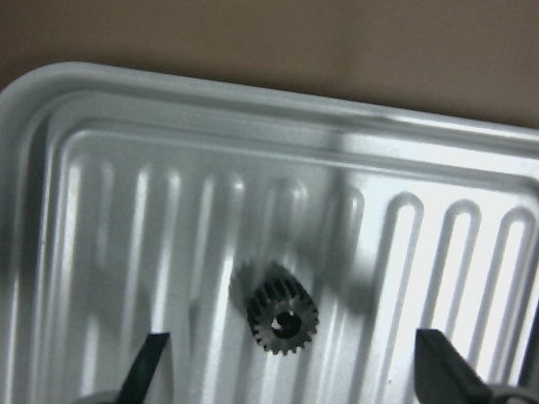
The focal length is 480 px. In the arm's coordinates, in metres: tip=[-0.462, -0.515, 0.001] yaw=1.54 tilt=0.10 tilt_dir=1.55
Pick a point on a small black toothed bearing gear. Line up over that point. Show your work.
Small black toothed bearing gear: at (281, 313)
Spot straight below the gripper: (291, 349)
Error right in the image ≈ -0.002 m
Error up in the image ≈ 0.014 m
Image right, in the arm's axes = (cos(yaw), sin(yaw)) = (cos(1.54), sin(1.54)) = (0.031, 1.000)
Image up, in the arm's axes = (-sin(yaw), cos(yaw)) = (-1.000, 0.031)
Move = error right * image right + error up * image up = -0.002 * (0.031, 1.000) + 0.014 * (-1.000, 0.031) = (-0.014, -0.002) m
Goal = tip + move = (-0.462, -0.515) + (-0.014, -0.002) = (-0.476, -0.517) m
Length of the move = sqrt((-0.014)^2 + (-0.002)^2) = 0.014 m
Already lined up (within 0.02 m)? 0.014 < 0.02, so yes
